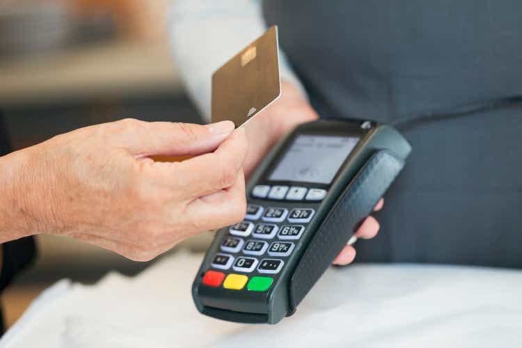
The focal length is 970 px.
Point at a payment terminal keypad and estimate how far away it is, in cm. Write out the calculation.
Position in the image: (263, 238)
Opposite edges: (223, 287), (305, 188)
Span in the image = √((305 − 223)² + (287 − 188)²) = 129 px
Actual span ≈ 8.7 cm
Distance from the camera = focal length × actual span / span in the image = 970 × 8.7 / 129 = 65.4 cm
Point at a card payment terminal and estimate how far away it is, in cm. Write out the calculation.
Position in the image: (296, 218)
Opposite edges: (213, 314), (380, 124)
Span in the image = √((380 − 213)² + (314 − 124)²) = 253 px
Actual span ≈ 17.2 cm
Distance from the camera = focal length × actual span / span in the image = 970 × 17.2 / 253 = 65.9 cm
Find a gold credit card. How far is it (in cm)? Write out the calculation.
Position in the image: (248, 81)
Opposite edges: (222, 120), (276, 26)
Span in the image = √((276 − 222)² + (120 − 26)²) = 108 px
Actual span ≈ 7.2 cm
Distance from the camera = focal length × actual span / span in the image = 970 × 7.2 / 108 = 64.7 cm
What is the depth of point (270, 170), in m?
0.716
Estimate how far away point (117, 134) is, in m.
0.579
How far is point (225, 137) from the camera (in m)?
0.599
